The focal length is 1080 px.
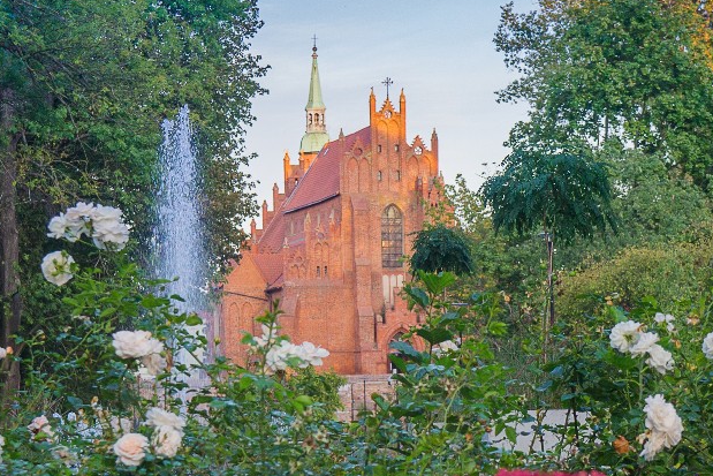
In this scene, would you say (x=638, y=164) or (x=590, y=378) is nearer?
(x=590, y=378)

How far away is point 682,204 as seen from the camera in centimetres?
2483

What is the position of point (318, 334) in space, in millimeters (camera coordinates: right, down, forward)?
(-1711, 4358, 48506)

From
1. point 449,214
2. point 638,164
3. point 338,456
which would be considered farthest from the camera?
point 449,214

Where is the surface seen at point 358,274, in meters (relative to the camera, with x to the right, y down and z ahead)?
(0.10, 1.68, 48.87)

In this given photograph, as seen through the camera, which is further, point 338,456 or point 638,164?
point 638,164

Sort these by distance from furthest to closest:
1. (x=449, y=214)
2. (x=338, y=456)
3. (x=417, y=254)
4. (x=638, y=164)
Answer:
(x=449, y=214) > (x=638, y=164) > (x=417, y=254) > (x=338, y=456)

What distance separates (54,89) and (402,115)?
33187 millimetres

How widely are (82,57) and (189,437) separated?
1746 cm

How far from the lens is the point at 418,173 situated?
51.1m

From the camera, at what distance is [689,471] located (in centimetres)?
354

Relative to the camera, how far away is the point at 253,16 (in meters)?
26.8

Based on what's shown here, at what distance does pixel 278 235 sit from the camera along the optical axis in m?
63.2

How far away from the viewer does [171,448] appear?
2885 millimetres

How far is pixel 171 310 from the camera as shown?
150 inches

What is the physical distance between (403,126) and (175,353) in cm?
4819

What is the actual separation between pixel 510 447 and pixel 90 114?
17.2 metres

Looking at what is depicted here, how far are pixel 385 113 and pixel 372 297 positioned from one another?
896 centimetres

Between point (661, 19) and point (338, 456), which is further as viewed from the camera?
point (661, 19)

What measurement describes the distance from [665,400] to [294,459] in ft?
3.99

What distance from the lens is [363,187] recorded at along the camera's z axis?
164 ft

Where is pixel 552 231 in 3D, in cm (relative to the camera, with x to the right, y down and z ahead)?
(293, -10, 1626)

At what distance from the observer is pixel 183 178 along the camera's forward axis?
24.5m
